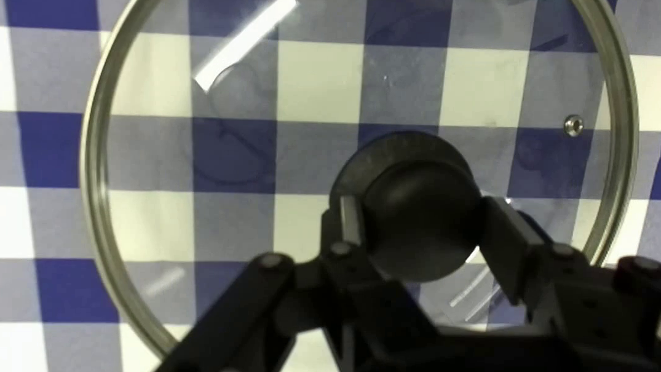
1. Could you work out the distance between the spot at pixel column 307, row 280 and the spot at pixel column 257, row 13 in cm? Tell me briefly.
It's about 16.1 centimeters.
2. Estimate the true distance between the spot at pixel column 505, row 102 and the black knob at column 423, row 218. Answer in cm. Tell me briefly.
The distance is about 12.4 centimeters.
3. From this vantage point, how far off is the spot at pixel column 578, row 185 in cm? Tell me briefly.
26.2 centimeters.
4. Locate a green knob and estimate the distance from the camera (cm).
This image doesn't seem to have a green knob in it.
